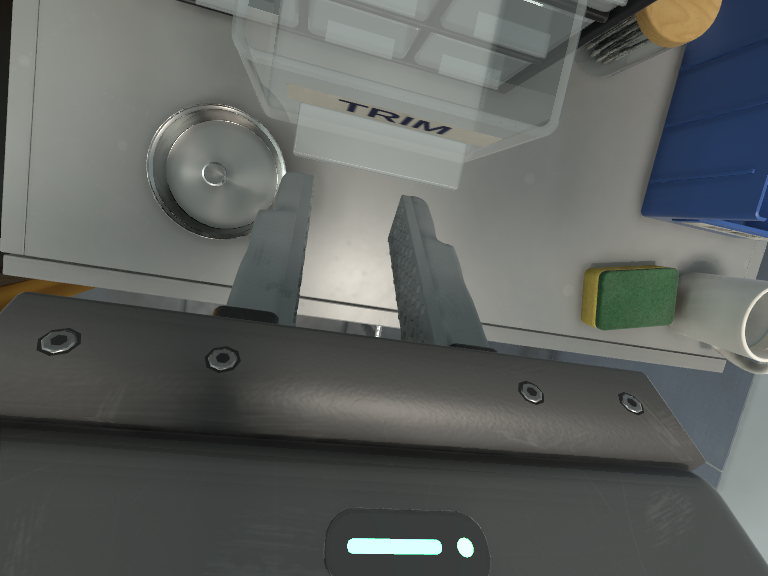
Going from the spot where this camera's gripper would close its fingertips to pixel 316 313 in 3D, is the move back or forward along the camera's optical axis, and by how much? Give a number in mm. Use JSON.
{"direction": "forward", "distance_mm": 254}

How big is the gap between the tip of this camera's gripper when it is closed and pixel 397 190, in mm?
256

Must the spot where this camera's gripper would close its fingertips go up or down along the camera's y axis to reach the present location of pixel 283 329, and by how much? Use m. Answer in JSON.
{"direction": "down", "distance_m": 0.036}

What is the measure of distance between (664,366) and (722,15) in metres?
0.83

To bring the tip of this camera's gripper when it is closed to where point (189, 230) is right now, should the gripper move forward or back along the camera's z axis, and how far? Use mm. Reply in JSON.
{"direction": "forward", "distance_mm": 188}

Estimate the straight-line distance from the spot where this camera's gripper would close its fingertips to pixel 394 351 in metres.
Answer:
0.09

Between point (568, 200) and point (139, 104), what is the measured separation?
422 mm

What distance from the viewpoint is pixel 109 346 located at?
5.5 centimetres

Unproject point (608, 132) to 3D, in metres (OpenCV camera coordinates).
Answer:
(0.239, -0.166, 0.427)

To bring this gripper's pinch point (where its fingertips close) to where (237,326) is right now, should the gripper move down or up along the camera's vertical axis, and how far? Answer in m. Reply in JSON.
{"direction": "down", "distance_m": 0.036}

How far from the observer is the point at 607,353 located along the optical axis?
1.569 ft

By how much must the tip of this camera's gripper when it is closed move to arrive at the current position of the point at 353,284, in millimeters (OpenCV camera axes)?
(-19, 26, 254)

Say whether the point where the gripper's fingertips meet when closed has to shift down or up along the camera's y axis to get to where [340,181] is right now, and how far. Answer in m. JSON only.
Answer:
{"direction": "up", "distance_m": 0.072}

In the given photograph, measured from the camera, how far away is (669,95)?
1.420 ft

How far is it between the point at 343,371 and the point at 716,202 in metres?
0.44

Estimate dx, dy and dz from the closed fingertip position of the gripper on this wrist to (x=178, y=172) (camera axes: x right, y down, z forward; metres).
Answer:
(-0.166, -0.070, 0.196)

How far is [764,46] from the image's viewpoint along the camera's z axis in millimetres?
344

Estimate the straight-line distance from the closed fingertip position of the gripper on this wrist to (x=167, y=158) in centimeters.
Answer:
27.1

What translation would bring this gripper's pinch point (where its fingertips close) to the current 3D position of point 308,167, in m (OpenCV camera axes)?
(-0.059, -0.084, 0.227)

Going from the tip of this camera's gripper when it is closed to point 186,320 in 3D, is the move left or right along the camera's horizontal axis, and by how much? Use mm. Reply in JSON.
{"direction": "left", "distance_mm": 19}
